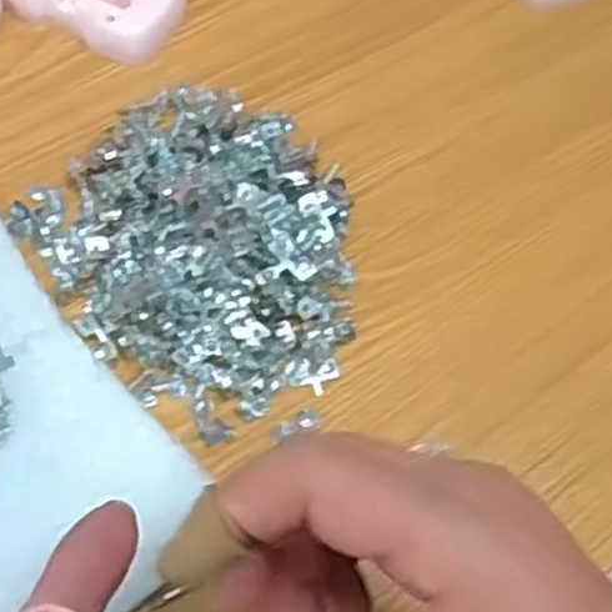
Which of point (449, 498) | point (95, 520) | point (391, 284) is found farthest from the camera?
point (391, 284)

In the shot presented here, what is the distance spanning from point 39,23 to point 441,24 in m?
0.203

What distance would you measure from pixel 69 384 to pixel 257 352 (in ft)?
0.240

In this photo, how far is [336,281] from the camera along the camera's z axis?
1.263ft

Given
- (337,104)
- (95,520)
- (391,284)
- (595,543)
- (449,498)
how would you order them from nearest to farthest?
1. (449,498)
2. (95,520)
3. (595,543)
4. (391,284)
5. (337,104)

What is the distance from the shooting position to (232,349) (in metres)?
0.362

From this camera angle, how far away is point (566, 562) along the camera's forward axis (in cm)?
20.7

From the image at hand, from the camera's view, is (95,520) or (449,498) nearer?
(449,498)

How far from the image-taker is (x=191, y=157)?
15.66 inches

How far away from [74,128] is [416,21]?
187 mm

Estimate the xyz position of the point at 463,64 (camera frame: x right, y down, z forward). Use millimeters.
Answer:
(79, -121, 465)

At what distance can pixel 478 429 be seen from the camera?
372 mm

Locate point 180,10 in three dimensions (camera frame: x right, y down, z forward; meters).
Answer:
(-0.062, -0.147, 0.458)

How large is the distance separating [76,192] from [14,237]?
0.111ft

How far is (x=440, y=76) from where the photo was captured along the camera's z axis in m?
0.460

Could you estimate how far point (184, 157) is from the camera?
39.8cm

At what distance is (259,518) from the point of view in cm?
21.1

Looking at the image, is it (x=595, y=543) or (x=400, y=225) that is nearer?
(x=595, y=543)

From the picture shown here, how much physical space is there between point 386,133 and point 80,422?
20.0 cm

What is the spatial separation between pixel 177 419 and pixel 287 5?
0.792ft

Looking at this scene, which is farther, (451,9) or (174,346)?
(451,9)

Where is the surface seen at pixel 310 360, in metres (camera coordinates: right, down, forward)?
(0.002, 0.022, 0.369)

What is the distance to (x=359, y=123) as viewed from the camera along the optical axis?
440 millimetres
